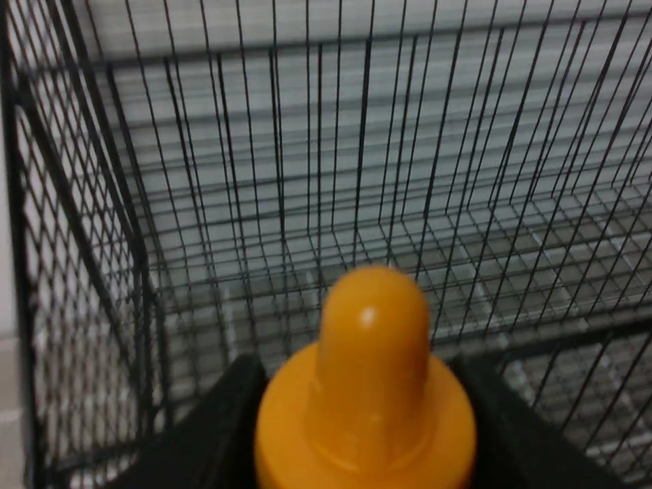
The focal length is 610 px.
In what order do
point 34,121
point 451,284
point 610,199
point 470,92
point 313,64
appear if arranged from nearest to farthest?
point 34,121 → point 313,64 → point 470,92 → point 451,284 → point 610,199

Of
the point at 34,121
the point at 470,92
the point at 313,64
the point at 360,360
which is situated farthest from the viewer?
the point at 470,92

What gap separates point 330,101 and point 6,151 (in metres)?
0.182

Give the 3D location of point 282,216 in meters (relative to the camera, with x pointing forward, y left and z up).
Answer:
(0.330, 0.023, 0.015)

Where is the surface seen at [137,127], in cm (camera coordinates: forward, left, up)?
(27.5, 8.3, 5.2)

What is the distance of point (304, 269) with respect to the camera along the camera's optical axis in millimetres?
359

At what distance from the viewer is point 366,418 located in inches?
2.98

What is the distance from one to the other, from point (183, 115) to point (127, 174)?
0.124ft

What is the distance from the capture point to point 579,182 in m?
0.380

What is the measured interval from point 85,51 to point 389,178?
0.165 meters

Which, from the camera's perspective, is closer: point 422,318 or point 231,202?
point 422,318

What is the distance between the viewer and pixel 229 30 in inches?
10.07

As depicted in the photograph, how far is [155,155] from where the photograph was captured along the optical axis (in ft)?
0.938

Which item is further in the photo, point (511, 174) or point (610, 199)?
point (610, 199)

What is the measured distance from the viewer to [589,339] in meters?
0.147

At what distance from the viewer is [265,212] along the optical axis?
0.326 m

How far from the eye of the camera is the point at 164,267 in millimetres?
333

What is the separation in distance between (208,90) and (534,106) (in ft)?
0.573

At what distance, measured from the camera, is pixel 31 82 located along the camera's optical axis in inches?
5.87

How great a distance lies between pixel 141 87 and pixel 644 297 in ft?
0.991

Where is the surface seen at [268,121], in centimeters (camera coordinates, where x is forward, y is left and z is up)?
(29.0, 2.7, 5.8)

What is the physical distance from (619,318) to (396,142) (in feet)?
0.541

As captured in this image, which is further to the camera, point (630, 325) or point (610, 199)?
point (610, 199)
